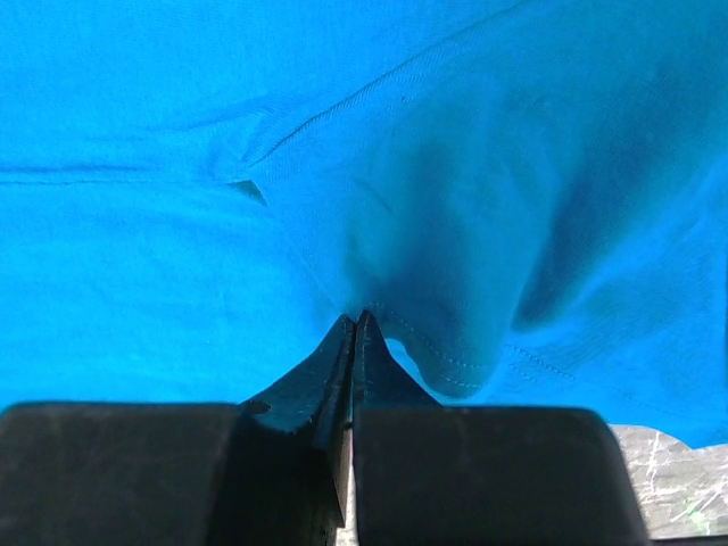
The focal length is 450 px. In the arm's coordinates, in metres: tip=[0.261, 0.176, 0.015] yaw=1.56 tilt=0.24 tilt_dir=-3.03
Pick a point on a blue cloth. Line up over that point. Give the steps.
Blue cloth: at (496, 173)
Where the gripper would land: (357, 321)
Gap right in the picture ~ 0.038 m
Gap up in the picture ~ 0.054 m
Picture right, in the arm's axes = (cos(yaw), sin(yaw)) = (cos(1.56), sin(1.56)) = (0.011, 1.000)
Picture up, in the arm's axes = (-sin(yaw), cos(yaw)) = (-1.000, 0.011)
Move = gap right * picture right + gap up * picture up = 0.038 * (0.011, 1.000) + 0.054 * (-1.000, 0.011) = (-0.054, 0.039) m
Target = tip + move = (0.261, 0.176) + (-0.054, 0.039) = (0.207, 0.215) m
Length of the move = sqrt((-0.054)**2 + 0.039**2) = 0.067 m
Lined up to begin with (within 0.02 m)? 0.067 >= 0.02, so no
